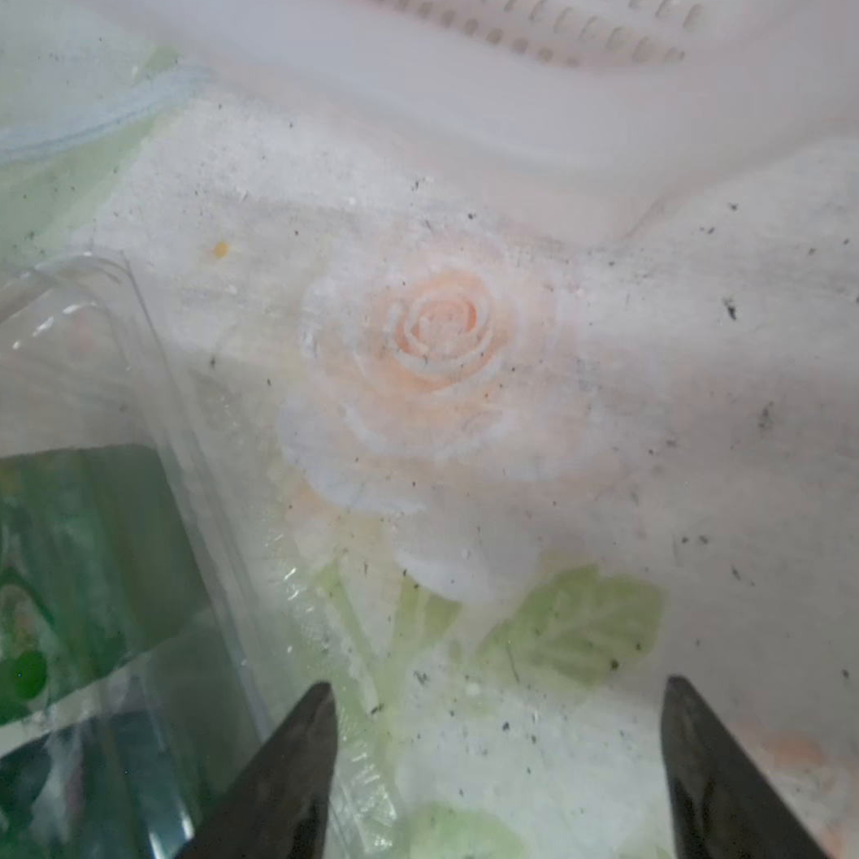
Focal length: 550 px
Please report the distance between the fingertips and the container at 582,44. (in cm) 18.4 cm
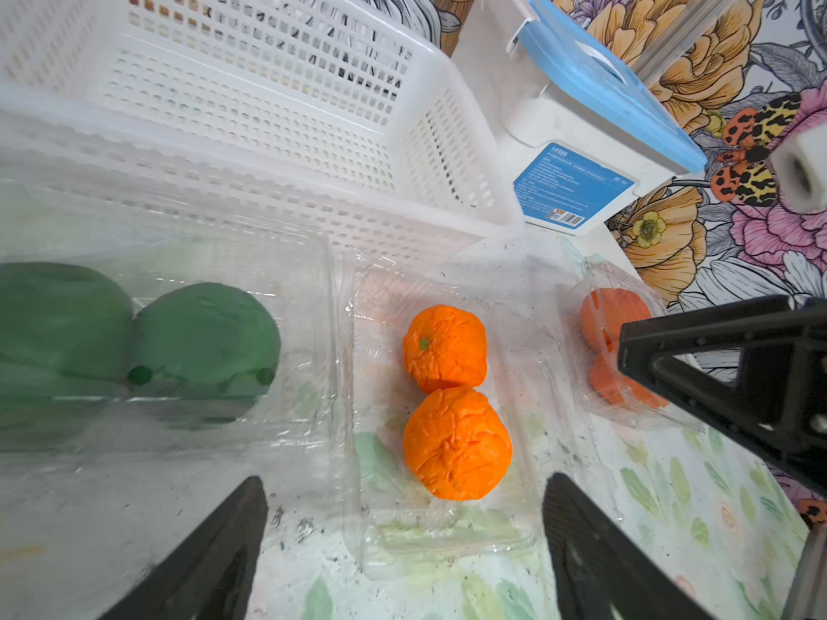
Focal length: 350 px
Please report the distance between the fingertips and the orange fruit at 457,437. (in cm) 11.9 cm
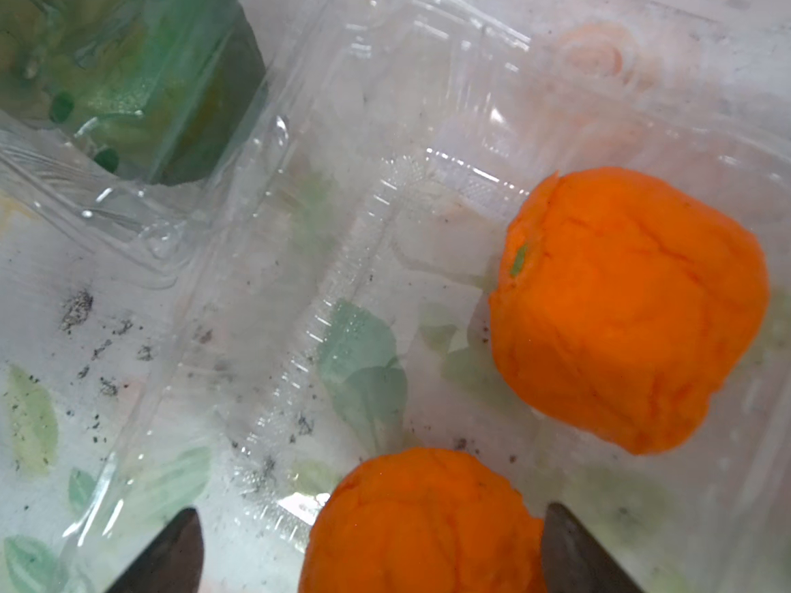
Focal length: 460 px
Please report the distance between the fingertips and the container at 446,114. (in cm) 12.9 cm
